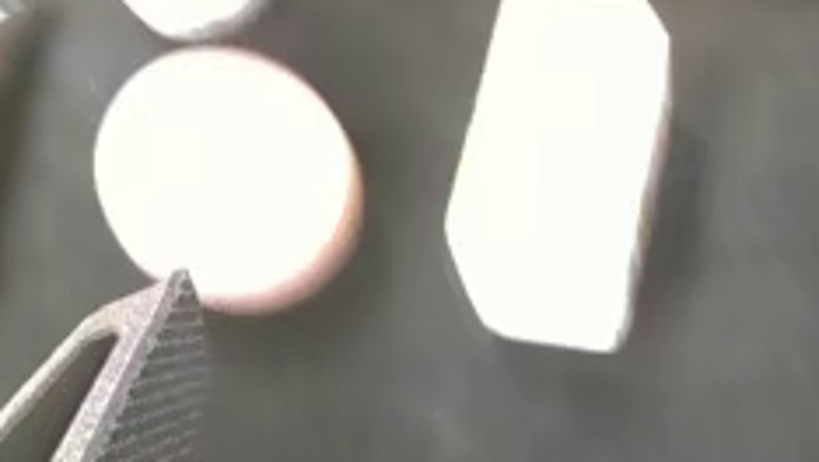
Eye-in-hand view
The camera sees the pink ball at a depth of 11.6 inches.
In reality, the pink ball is 3.0 inches wide.
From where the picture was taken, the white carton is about 11.2 inches away.
